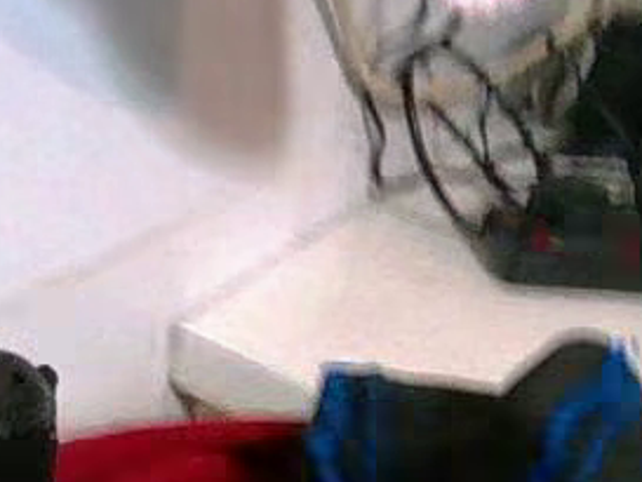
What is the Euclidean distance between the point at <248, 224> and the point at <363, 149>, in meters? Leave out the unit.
0.116
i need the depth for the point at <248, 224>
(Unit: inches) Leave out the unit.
18.3
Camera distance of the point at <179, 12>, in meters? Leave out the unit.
0.357
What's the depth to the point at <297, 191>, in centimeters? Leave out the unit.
49.9
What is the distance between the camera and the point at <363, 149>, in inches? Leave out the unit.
21.8
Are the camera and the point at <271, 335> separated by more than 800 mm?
No.
